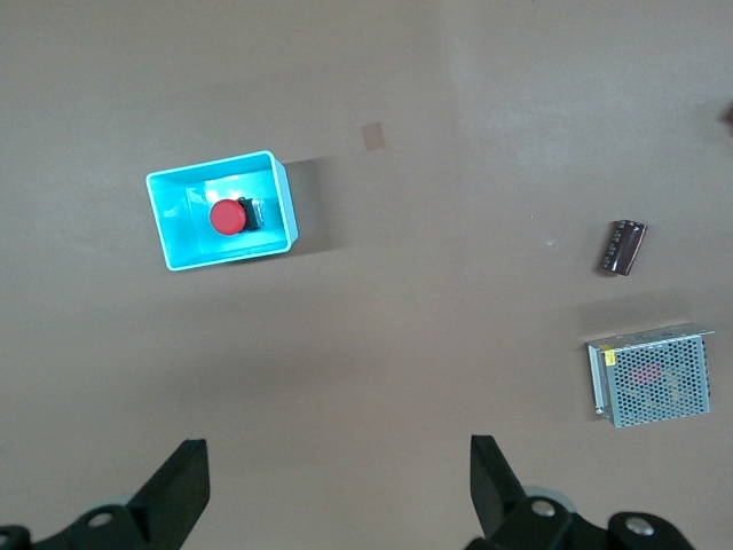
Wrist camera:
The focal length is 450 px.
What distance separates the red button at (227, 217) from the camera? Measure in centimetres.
around 47.0cm

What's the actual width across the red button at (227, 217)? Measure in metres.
around 0.038m

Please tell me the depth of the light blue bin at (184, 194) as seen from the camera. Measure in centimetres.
around 54.1cm

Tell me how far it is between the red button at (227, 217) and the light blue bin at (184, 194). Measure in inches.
around 4.3in

